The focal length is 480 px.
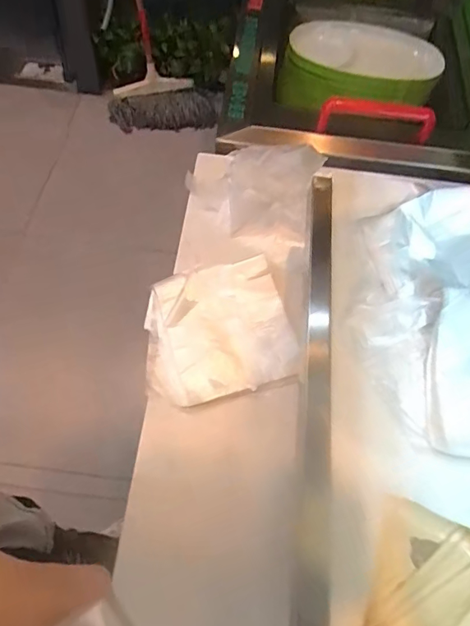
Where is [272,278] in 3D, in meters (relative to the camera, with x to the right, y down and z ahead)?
(0.058, -0.053, 0.758)

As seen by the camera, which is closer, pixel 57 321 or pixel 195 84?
pixel 57 321

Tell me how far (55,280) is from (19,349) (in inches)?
10.72

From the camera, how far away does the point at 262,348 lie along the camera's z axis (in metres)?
0.70

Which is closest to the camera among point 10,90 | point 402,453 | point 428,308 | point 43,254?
point 402,453

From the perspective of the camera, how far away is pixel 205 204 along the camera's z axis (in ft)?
2.73

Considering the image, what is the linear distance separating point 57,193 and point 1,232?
0.23 metres

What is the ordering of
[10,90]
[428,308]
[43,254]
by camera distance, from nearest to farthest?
[428,308]
[43,254]
[10,90]

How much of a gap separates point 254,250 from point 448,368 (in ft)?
1.20

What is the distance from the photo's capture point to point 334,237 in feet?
2.23

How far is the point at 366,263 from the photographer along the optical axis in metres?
0.65

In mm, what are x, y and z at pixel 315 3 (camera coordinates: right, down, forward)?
(202, -781, 1225)

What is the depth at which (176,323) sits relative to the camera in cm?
70.6

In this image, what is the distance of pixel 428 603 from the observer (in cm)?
46.0

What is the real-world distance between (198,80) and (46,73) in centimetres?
62.8

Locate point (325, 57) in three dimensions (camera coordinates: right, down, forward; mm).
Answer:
(210, -590, 1122)

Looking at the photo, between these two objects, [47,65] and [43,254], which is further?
[47,65]

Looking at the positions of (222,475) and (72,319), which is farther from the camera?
(72,319)

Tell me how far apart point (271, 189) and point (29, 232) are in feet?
3.89

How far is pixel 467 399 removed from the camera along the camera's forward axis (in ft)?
1.85

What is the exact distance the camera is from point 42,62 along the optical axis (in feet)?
6.55

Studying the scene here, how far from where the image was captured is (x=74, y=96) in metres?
1.92

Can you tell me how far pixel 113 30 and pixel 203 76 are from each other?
389mm
